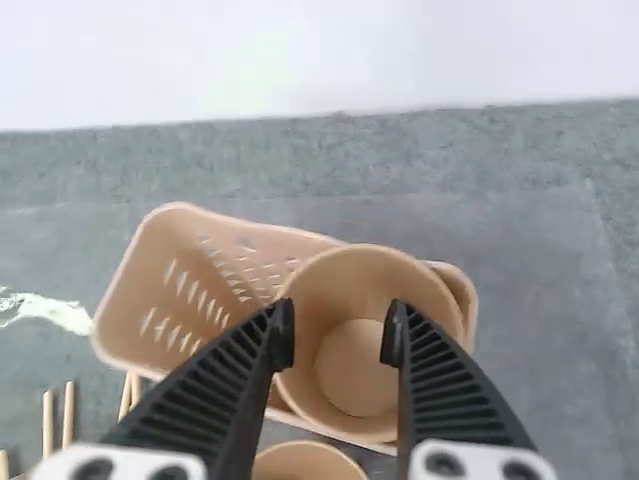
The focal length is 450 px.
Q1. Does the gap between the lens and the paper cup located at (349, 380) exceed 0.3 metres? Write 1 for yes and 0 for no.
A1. 0

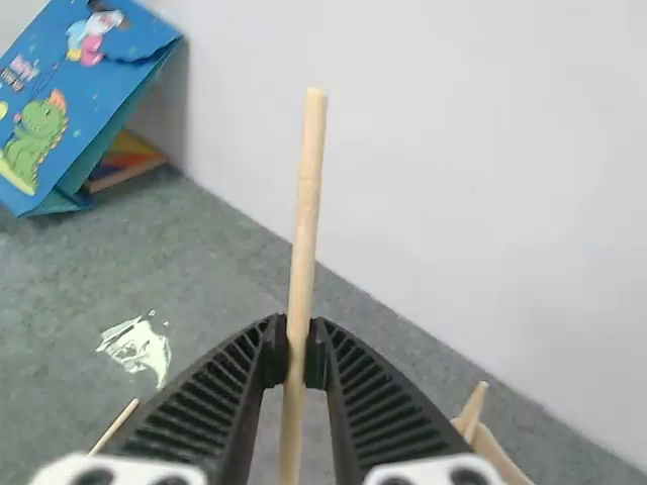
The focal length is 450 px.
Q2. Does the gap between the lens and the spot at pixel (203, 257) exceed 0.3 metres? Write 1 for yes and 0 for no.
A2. 1

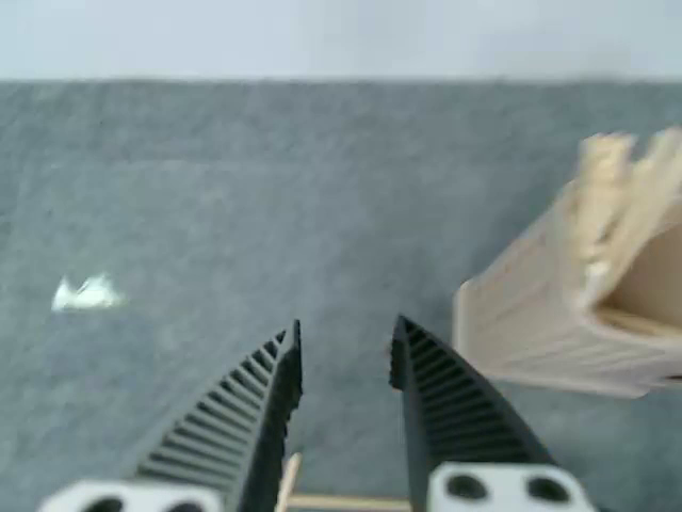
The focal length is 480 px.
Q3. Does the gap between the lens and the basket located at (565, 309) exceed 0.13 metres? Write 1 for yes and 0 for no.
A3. 1

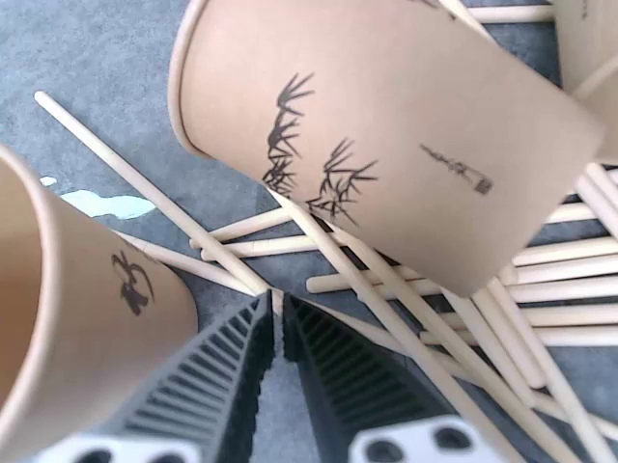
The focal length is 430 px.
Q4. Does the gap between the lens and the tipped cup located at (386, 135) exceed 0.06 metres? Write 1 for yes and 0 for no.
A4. 1

